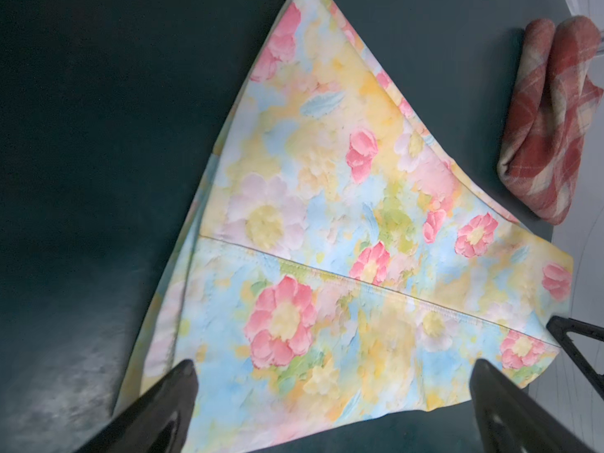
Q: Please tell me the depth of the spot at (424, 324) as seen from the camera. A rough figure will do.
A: about 10 in
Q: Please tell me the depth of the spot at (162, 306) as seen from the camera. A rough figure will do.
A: about 6 in
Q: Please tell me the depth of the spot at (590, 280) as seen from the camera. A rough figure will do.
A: about 19 in
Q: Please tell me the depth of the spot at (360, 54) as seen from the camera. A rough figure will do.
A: about 7 in
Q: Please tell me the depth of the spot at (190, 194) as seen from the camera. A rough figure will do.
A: about 6 in
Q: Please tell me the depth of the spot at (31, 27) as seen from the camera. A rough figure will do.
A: about 4 in
